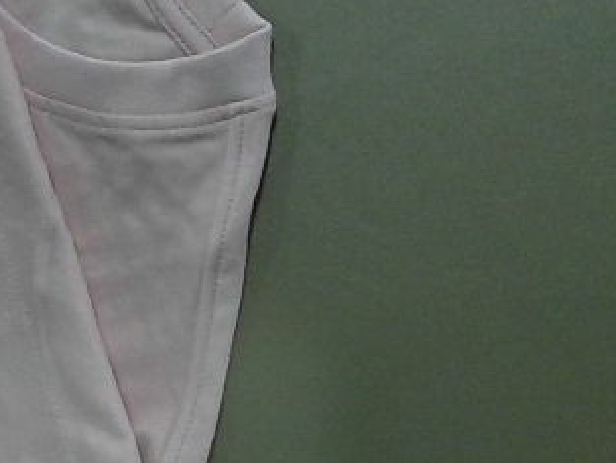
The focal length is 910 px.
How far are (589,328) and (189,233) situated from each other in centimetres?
11.4

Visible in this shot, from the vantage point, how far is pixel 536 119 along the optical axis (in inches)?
10.04

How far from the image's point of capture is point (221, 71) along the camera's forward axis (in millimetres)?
264

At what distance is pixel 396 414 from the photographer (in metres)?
0.267

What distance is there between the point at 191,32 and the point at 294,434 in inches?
4.81

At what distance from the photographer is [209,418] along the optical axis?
10.79 inches

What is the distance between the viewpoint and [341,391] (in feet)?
0.880

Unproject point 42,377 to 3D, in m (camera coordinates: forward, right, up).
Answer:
(0.280, -0.083, -0.046)

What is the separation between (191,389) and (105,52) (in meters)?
0.105

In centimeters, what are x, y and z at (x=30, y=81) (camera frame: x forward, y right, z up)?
(27.4, -8.6, 4.6)

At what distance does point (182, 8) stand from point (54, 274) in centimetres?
9.0

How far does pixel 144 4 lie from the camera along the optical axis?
0.876 feet

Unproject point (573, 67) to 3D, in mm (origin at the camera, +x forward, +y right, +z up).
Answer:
(253, 71, 44)

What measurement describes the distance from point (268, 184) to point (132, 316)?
0.058m

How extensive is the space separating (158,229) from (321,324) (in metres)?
0.056

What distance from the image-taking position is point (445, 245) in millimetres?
261

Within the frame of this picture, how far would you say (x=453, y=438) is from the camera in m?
0.265

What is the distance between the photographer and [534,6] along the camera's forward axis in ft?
0.829
